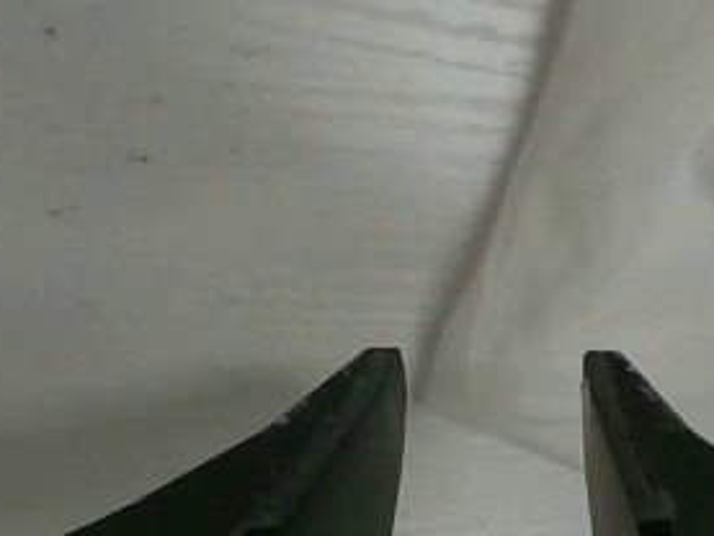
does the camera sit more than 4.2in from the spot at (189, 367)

Yep

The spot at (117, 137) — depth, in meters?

0.177m

